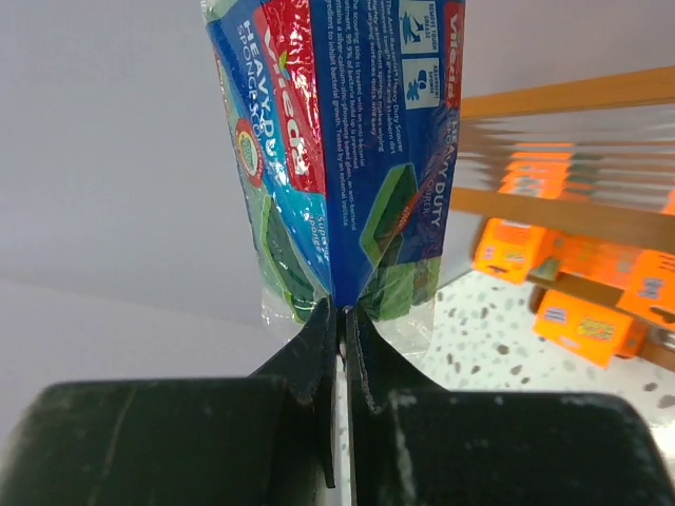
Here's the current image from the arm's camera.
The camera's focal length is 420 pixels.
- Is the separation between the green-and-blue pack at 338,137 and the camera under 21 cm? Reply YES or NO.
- YES
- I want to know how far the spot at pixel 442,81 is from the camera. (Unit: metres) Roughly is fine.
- Roughly 0.11 m.
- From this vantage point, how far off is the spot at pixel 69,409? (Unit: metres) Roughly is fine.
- Approximately 0.03 m.
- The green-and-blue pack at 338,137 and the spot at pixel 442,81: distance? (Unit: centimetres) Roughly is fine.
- Close to 3 cm.
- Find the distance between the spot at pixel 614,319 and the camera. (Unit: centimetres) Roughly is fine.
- The depth is 44 cm.
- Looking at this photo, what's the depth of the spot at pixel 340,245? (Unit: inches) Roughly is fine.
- Depth: 5 in.
